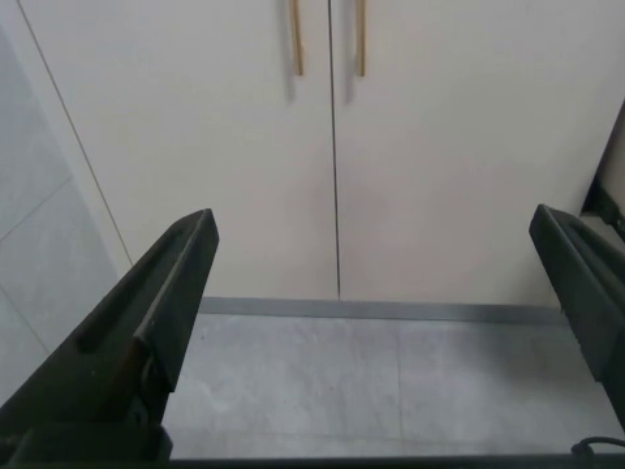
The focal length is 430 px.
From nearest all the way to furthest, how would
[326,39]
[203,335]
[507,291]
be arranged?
[326,39]
[507,291]
[203,335]

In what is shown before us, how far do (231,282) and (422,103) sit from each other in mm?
507

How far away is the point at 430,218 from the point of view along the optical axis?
2.328 ft

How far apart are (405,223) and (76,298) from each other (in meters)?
0.58

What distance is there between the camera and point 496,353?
2.813 feet

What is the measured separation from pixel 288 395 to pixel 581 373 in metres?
0.60

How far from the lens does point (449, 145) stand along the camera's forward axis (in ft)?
2.04

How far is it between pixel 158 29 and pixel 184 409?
66.7cm

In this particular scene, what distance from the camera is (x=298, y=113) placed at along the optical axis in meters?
0.62

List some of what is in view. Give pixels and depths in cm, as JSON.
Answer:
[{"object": "double cabinet doors", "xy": [335, 130], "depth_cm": 63.1}]

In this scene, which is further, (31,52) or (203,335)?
(203,335)

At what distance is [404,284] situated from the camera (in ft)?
2.69

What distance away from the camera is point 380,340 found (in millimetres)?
908

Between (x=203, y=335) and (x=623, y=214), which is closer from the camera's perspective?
(x=623, y=214)

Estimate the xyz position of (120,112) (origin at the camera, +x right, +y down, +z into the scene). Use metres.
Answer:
(-0.288, -0.183, 0.652)

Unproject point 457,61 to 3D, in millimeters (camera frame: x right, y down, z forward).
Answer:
(192, -229, 545)

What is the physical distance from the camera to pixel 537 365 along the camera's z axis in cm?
82.9

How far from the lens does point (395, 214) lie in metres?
0.71
